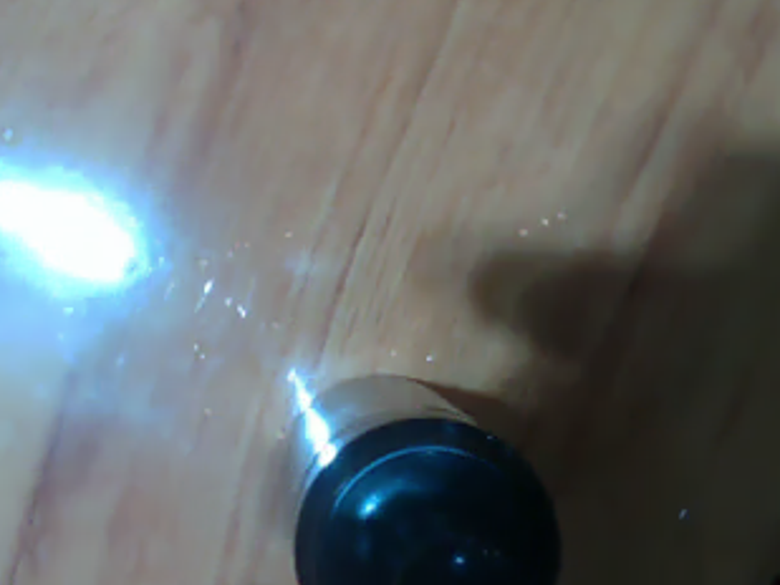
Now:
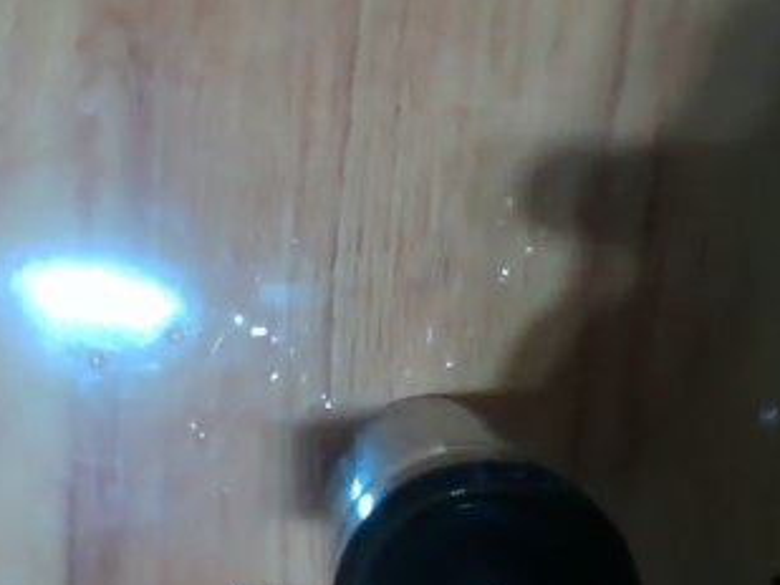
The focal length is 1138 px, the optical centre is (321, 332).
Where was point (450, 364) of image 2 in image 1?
[431, 357]
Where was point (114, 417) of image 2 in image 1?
[130, 320]
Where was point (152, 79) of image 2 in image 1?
[251, 36]
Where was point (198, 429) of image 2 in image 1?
[200, 352]
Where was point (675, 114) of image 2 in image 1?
[684, 202]
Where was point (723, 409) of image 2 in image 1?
[652, 464]
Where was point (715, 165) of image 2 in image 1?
[705, 254]
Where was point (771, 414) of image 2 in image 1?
[691, 480]
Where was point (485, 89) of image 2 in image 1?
[532, 132]
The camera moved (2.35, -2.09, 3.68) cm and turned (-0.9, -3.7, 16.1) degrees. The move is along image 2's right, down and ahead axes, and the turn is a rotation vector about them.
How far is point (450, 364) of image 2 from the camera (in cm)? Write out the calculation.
Match in image 1: (431, 357)
Lens distortion: small
Corrected for the turn = (431, 357) rotated by (0.9, 3.7, -16.1) degrees = (505, 297)
Parallax in y = 297 - 364 = -67 px
Pixels from centre = 297 - 332 = -35 px
Depth = (focal length × move down - pixels from centre × move ahead) / parallax = (1138 × (-2.09) - (-35) × 3.68) / (-67) = (-2378.42 - (-128.8)) / (-67) = -2249.62 / (-67) = 33.6 cm
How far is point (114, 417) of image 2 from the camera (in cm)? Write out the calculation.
Match in image 1: (130, 320)
Lens distortion: small
Corrected for the turn = (130, 320) rotated by (0.9, 3.7, -16.1) degrees = (206, 345)
Parallax in x = 206 - 114 = 92 px
Pixels from centre = 206 - 321 = -115 px
Depth = (focal length × move right - pixels from centre × move ahead) / parallax = (1138 × 2.35 - (-115) × 3.68) / 92 = (2674.3 - (-423.2)) / 92 = 3097.5 / 92 = 33.7 cm
